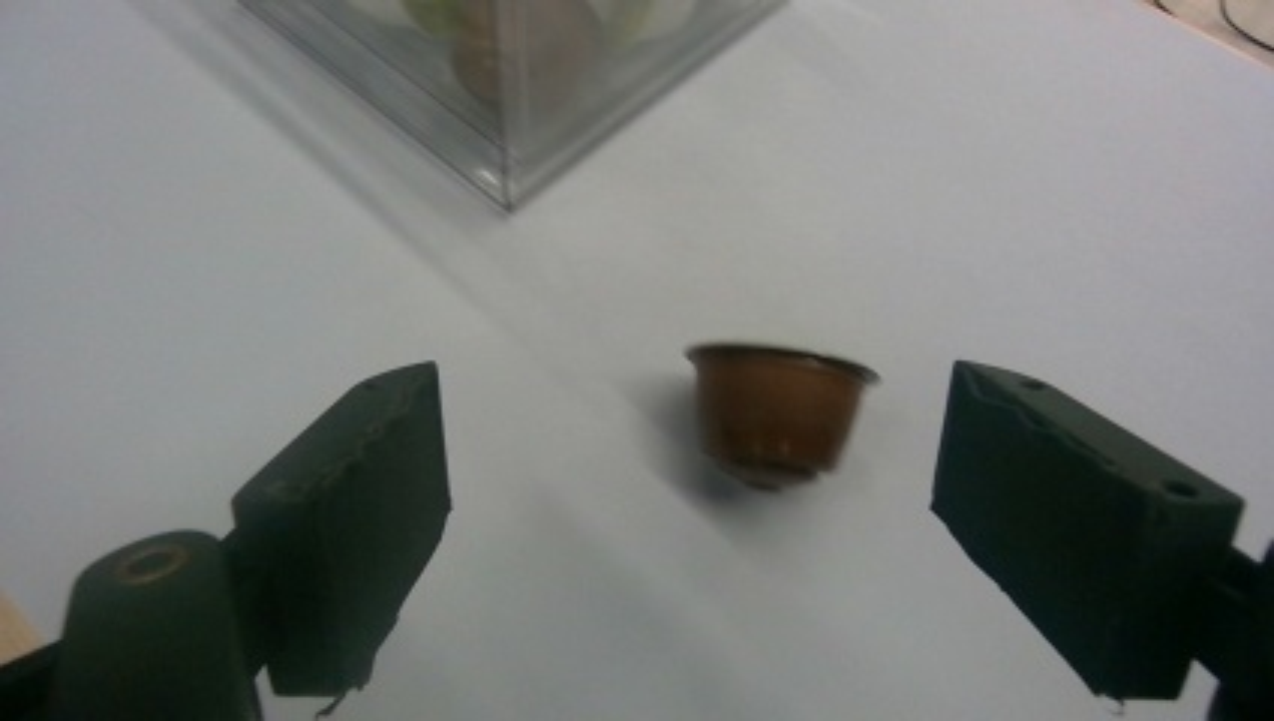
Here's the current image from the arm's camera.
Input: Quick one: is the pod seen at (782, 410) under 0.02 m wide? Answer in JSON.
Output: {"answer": false}
